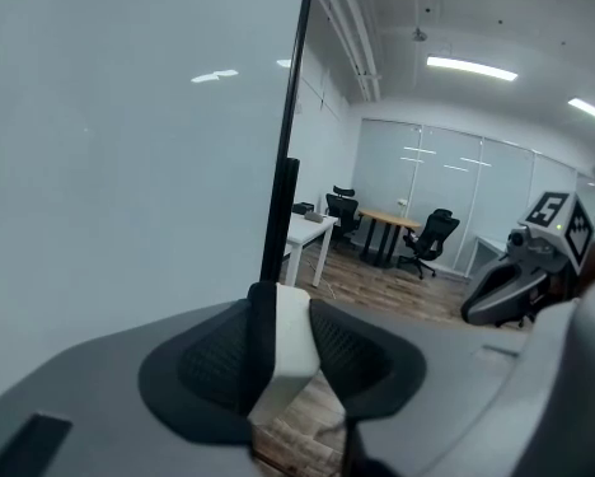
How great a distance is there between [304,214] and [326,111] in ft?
5.58

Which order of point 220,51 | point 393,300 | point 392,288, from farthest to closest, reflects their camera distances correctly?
point 392,288 → point 393,300 → point 220,51

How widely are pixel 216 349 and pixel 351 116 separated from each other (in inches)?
161.62

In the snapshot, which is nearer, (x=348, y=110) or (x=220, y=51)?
(x=220, y=51)

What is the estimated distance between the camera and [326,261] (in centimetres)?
283.9

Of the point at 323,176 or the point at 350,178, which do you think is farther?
the point at 350,178

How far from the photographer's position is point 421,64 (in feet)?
6.94

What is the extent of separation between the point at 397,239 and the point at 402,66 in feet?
10.70

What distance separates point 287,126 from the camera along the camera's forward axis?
219 mm

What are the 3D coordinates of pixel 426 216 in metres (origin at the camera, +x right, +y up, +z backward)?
(2.342, 0.324, -3.191)

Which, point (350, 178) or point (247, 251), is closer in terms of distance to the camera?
point (247, 251)

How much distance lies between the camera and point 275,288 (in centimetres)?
11.2

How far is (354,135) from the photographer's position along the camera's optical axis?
10.847 ft

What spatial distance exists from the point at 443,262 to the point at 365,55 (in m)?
3.48

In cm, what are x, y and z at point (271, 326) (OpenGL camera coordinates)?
(-1.3, -4.6, -9.7)

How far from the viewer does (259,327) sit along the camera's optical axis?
94mm

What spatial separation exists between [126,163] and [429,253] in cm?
341.3

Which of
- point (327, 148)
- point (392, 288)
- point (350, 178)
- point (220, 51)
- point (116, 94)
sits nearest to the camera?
point (116, 94)

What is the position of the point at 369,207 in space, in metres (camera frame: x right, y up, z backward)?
(1.360, 0.548, -3.521)

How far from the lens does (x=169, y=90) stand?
0.08m

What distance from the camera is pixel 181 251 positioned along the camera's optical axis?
0.14 meters

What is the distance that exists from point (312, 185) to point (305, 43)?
180.4cm

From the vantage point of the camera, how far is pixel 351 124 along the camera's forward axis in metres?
3.27
